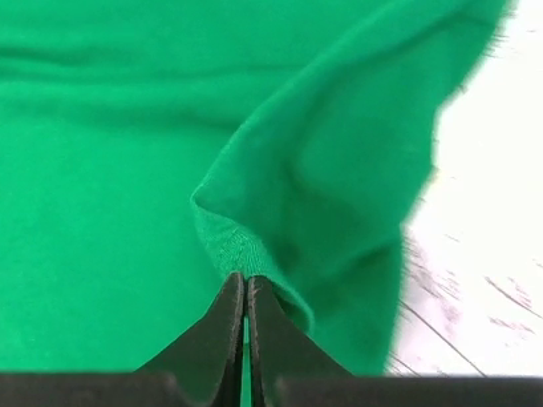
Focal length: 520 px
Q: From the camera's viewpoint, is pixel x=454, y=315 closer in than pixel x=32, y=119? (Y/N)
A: Y
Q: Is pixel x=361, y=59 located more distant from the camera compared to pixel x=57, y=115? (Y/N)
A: N
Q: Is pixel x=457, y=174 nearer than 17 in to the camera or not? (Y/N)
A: Y
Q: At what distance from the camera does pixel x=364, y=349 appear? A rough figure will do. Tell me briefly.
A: The distance between the lens and pixel x=364, y=349 is 9 in.
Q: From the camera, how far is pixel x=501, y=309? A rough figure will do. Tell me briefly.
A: Looking through the camera, pixel x=501, y=309 is about 9 in away.
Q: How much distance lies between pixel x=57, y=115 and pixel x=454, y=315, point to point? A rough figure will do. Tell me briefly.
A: The distance separating pixel x=57, y=115 and pixel x=454, y=315 is roughly 8 in.
